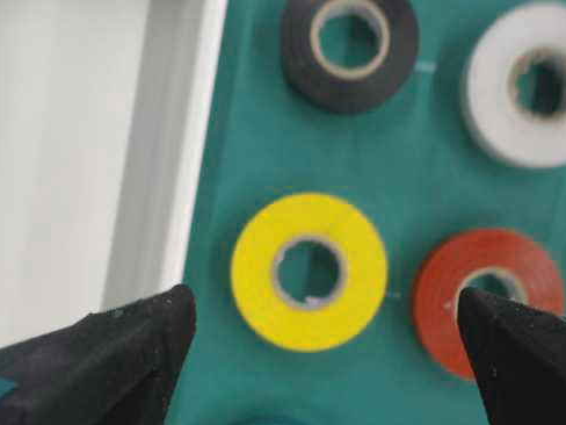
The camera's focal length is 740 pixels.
The width across the yellow tape works out to 75 millimeters.
The picture puts the yellow tape at a depth of 355 millimeters.
